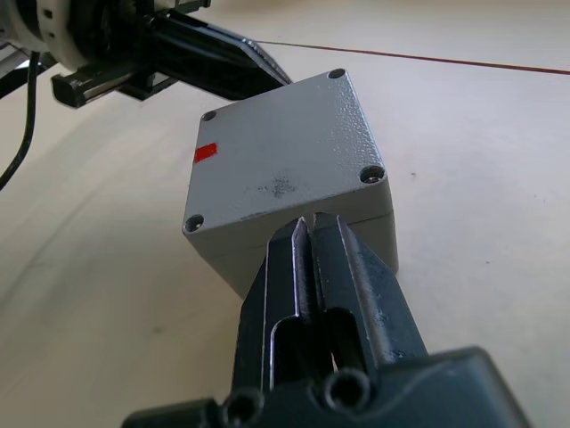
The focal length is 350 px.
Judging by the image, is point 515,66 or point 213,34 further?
point 515,66

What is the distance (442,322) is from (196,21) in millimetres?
169

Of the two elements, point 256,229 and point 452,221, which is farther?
point 452,221

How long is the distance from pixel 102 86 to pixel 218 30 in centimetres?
5.8

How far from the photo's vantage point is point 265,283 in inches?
2.84

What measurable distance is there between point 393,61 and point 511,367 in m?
0.223

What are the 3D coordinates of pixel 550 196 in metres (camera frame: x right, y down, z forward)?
(0.123, -0.007, 0.159)

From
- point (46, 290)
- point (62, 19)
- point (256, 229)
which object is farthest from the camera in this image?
point (46, 290)

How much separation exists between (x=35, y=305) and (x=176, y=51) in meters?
0.181

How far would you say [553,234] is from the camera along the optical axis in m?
0.148

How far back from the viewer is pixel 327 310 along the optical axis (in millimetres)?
63

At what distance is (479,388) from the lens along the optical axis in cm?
4.5

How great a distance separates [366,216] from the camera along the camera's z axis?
0.363ft

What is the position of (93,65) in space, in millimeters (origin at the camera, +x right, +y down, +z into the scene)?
(-89, -67, 159)

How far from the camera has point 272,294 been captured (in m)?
0.068

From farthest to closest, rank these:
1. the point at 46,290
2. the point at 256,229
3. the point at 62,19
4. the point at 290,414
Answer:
the point at 46,290
the point at 62,19
the point at 256,229
the point at 290,414

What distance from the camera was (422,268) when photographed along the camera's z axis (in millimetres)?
152

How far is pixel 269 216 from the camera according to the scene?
0.353ft

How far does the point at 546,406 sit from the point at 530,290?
0.041 metres

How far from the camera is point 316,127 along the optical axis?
5.03 inches

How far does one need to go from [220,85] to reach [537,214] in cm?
15.8

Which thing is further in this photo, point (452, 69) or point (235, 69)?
point (452, 69)

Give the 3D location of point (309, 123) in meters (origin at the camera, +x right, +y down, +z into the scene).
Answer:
(0.009, -0.033, 0.131)
